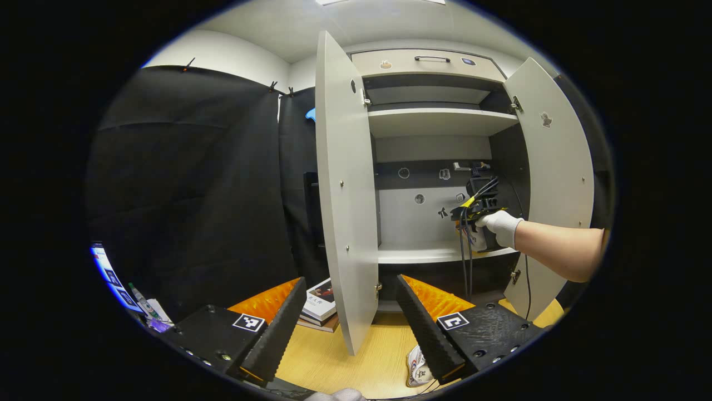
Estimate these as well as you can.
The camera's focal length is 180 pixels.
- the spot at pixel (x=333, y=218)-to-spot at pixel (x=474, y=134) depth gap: 30 centimetres.
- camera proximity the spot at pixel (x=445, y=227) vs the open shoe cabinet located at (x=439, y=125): The open shoe cabinet located at (x=439, y=125).
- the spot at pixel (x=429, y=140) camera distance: 54 centimetres.
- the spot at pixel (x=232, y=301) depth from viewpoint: 54 centimetres.
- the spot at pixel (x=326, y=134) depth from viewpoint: 17 centimetres.
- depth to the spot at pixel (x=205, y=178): 49 centimetres.
